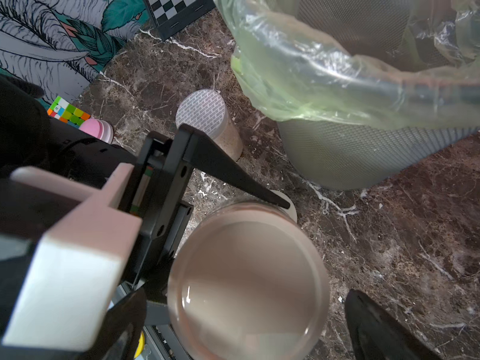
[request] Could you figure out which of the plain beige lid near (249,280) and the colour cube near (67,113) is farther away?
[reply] the colour cube
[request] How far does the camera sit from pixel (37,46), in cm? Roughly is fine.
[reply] 51 cm
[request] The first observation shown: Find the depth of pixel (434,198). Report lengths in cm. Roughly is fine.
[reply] 32 cm
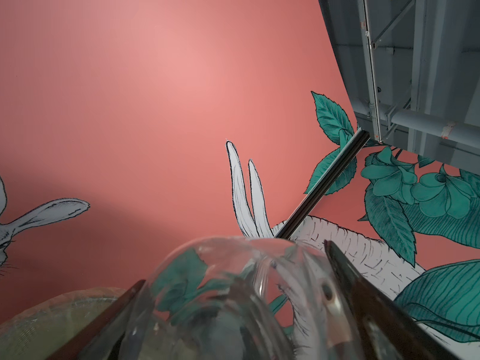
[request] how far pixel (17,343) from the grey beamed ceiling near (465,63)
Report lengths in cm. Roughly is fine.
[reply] 375 cm
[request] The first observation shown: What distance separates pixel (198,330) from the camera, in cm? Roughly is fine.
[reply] 10 cm
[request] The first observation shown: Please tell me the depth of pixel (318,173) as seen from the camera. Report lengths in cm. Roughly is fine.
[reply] 30 cm
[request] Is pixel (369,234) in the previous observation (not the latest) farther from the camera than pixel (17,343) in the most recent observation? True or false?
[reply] true
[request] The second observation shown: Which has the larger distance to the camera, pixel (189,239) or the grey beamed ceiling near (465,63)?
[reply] the grey beamed ceiling near (465,63)
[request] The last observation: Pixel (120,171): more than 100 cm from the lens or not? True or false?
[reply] false
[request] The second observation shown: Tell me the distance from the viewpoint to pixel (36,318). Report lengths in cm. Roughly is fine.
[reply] 21 cm
